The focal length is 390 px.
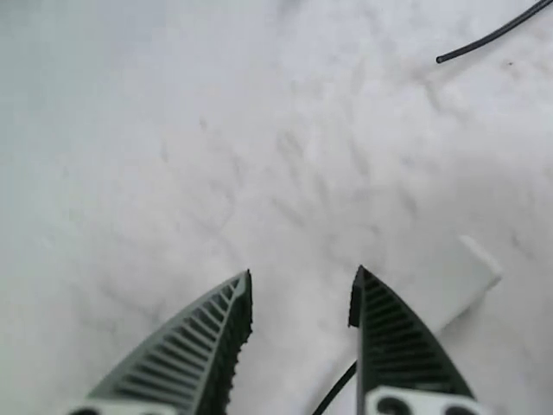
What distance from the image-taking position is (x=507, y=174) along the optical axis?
0.505 feet

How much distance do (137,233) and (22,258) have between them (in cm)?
6.9

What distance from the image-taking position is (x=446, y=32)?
164mm

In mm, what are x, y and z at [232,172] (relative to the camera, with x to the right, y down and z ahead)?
(-16, -14, 180)

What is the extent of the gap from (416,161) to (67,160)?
0.556 feet

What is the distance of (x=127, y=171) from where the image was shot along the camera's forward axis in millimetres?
194

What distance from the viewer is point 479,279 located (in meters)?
0.145

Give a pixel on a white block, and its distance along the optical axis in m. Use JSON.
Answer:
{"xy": [453, 290], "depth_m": 0.148}

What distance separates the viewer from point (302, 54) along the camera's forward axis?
0.583 feet

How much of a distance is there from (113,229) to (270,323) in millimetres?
89

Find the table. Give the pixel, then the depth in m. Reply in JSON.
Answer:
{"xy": [173, 130], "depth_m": 0.190}

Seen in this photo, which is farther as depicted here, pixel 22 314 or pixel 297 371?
pixel 22 314

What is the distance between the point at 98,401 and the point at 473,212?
0.468ft

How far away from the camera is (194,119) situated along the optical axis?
0.188 meters

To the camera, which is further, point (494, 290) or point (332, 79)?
point (332, 79)

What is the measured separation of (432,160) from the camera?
161 mm

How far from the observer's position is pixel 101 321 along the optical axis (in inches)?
7.47

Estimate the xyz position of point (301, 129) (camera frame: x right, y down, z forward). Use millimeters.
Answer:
(15, -32, 174)
